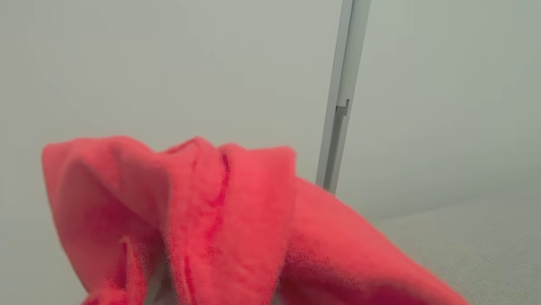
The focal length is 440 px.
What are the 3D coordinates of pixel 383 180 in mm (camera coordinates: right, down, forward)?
(273, 70, 1096)

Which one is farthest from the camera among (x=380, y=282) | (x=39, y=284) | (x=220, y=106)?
(x=220, y=106)

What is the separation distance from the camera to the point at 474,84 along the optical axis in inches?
45.74

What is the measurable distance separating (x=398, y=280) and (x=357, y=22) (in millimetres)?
887

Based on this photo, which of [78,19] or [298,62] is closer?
[78,19]

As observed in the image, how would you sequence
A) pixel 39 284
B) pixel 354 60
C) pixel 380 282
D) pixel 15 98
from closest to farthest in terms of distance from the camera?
1. pixel 380 282
2. pixel 15 98
3. pixel 39 284
4. pixel 354 60

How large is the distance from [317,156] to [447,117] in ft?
1.318

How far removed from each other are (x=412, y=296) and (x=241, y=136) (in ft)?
2.342

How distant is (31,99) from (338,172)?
2.135 feet

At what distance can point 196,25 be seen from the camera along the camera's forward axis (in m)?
0.708

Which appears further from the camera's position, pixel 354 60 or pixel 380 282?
pixel 354 60

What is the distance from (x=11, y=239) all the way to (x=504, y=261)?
0.692 metres

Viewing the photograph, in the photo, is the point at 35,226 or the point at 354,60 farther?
the point at 354,60

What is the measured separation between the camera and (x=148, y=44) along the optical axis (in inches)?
26.26

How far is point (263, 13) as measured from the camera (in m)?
0.778

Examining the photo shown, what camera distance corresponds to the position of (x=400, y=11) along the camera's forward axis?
0.954 m

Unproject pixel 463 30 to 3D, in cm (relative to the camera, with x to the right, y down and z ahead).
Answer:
(43.7, -27.4, 107.8)

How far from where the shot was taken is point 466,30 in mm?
1082

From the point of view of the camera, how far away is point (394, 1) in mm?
941

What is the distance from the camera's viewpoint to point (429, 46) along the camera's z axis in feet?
3.392

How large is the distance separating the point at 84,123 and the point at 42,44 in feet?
0.406

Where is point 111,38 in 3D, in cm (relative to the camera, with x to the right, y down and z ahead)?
(-23.2, -16.6, 63.1)

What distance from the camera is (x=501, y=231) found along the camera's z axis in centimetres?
67.2
